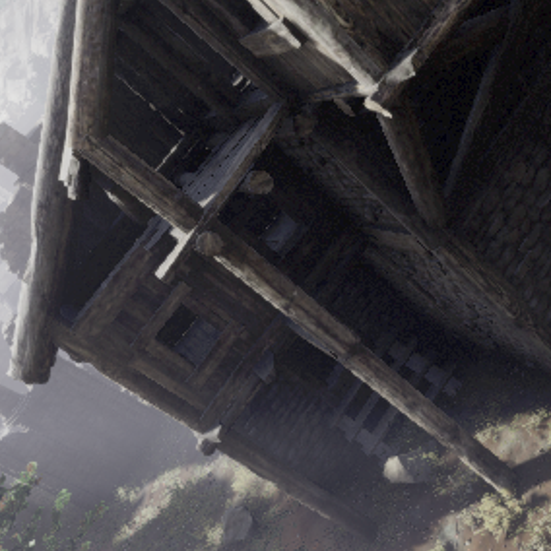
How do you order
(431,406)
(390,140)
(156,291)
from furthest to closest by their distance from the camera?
1. (156,291)
2. (431,406)
3. (390,140)

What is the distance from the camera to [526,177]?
9549 mm

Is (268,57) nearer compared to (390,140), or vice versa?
(390,140)

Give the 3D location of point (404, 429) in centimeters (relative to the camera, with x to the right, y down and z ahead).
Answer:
(298, 349, 1369)

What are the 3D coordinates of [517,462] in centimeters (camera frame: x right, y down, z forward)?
(451, 348, 1087)

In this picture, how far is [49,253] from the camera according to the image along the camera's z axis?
10.0 metres

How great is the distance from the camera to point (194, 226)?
27.0 ft

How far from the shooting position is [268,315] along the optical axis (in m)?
11.4

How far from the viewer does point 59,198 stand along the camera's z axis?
393 inches

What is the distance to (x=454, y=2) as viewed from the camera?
6380 mm

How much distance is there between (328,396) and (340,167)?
677cm

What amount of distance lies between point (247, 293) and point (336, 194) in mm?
2365

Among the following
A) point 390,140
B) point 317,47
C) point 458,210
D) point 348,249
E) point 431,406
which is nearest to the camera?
point 317,47

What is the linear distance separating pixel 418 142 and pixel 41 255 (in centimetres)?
594

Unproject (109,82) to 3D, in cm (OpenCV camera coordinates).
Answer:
(-185, -225, 776)

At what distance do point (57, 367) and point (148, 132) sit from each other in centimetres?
1370

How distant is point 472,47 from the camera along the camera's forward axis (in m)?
7.42

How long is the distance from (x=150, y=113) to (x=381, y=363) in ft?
28.0

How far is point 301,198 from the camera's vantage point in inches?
443

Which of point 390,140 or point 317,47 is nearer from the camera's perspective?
point 317,47

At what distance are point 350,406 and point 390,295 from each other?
2.82 metres

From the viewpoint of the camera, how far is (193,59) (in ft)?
33.8

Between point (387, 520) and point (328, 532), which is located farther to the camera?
point (328, 532)
